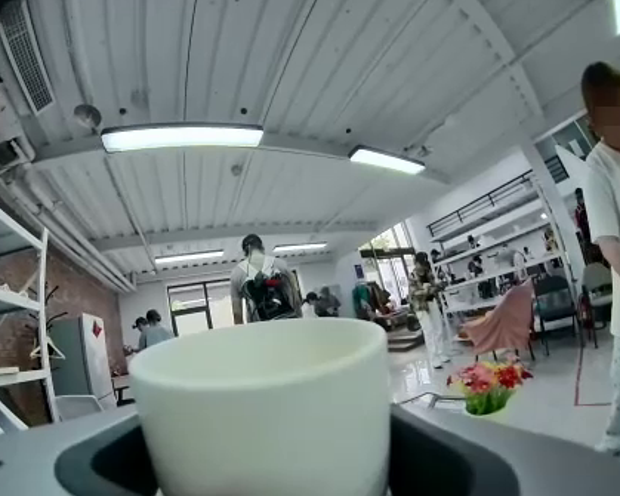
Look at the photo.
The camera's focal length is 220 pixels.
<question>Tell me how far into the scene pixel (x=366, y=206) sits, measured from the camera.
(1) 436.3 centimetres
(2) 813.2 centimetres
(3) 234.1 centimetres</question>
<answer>(1) 436.3 centimetres</answer>
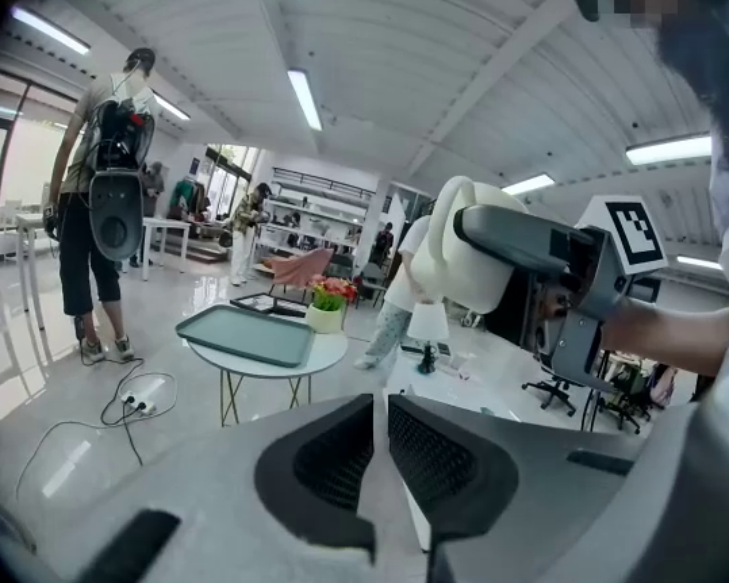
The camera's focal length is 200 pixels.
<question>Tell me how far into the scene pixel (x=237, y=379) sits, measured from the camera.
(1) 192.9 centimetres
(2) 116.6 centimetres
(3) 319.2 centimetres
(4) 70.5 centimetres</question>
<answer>(2) 116.6 centimetres</answer>
